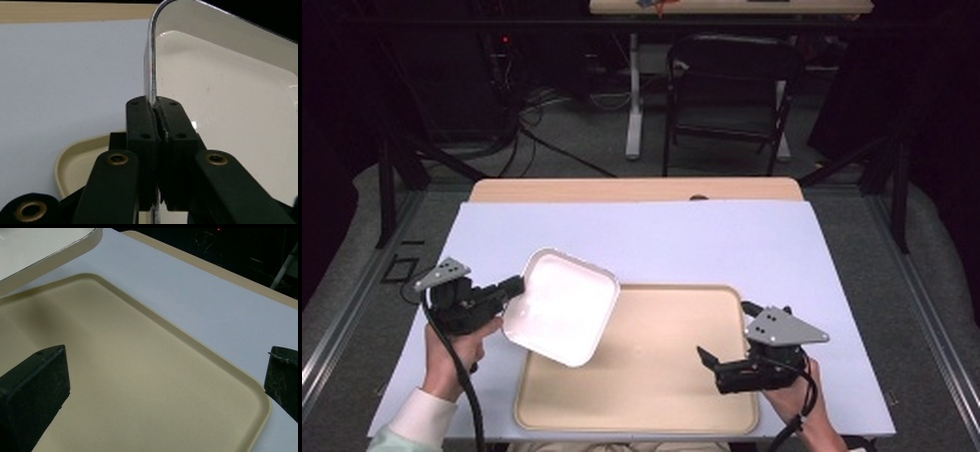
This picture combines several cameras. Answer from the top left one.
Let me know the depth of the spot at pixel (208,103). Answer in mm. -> 171 millimeters
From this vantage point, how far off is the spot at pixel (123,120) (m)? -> 0.293 meters
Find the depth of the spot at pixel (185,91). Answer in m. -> 0.172 meters
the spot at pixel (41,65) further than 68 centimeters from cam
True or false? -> false
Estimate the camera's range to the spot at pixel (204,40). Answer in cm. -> 20.0 centimeters
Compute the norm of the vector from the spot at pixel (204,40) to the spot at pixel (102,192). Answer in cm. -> 16.6 centimeters
